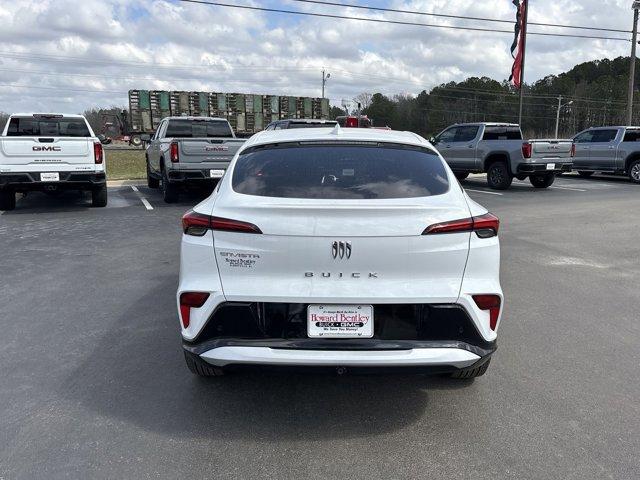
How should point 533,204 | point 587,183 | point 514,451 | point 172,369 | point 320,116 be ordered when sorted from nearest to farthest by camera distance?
point 514,451 → point 172,369 → point 533,204 → point 587,183 → point 320,116

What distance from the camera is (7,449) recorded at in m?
2.97

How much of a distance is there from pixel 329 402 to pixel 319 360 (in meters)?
0.69

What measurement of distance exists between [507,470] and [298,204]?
5.78 feet

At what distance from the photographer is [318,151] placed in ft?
12.1

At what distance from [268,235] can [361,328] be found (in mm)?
717

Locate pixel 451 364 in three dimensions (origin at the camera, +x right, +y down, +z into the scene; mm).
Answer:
(715, 677, 3031)

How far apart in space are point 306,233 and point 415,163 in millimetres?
1023

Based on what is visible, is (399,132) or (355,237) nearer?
(355,237)

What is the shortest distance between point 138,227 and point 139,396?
663 cm

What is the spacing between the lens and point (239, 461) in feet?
9.45

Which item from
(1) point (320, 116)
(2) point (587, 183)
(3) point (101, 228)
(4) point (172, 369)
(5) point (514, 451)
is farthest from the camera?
(1) point (320, 116)

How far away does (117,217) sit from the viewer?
1086cm

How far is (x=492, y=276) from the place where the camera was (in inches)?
127

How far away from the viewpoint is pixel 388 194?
328cm

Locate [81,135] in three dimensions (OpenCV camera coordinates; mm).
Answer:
(-5223, -2288, 12211)

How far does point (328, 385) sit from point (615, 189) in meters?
16.0

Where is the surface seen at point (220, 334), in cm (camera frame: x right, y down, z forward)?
(-56, 53, 312)

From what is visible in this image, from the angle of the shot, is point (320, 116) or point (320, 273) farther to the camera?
point (320, 116)

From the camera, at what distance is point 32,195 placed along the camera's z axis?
1432 centimetres

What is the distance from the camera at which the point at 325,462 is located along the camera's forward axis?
2877 mm

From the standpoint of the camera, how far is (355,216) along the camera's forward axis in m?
3.07
